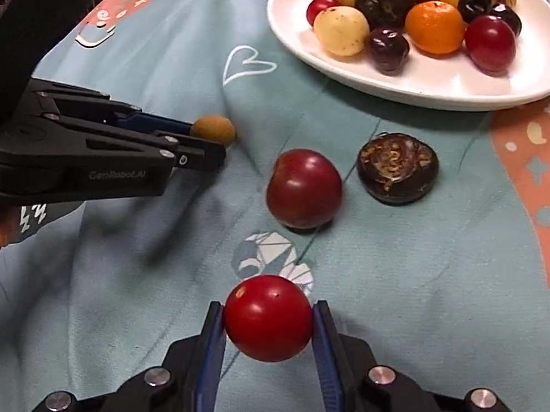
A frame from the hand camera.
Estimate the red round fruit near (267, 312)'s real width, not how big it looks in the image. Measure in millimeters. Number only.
30
